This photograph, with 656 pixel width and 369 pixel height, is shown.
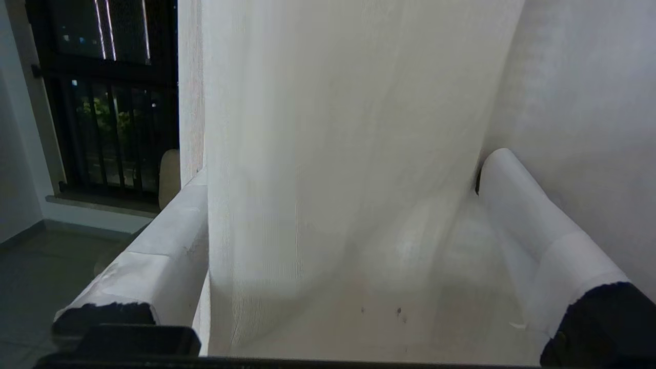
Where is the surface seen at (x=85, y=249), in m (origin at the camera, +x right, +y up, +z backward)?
(-1.510, -0.375, -2.002)

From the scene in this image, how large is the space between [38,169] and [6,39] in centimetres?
74.1

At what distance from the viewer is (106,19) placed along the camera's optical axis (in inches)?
64.02

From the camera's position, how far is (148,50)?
168.5 centimetres

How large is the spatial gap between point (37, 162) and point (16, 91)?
426 mm

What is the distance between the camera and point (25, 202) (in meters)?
2.008

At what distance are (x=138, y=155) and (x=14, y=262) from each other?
0.913 metres

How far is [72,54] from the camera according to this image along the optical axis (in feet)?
5.667

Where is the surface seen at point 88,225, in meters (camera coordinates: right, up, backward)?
(-1.592, -0.243, -2.143)

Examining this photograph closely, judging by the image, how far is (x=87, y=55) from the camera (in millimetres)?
1721

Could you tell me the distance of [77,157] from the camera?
202.3cm

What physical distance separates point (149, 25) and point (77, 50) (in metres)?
0.453

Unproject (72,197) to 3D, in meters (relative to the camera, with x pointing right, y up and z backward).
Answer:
(-1.648, -0.055, -2.074)

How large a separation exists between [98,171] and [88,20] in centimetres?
89.3

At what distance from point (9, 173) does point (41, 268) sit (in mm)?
584

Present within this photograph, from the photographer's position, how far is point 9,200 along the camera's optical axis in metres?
1.907

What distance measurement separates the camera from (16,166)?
190.5 centimetres

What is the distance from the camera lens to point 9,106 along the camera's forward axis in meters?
1.802
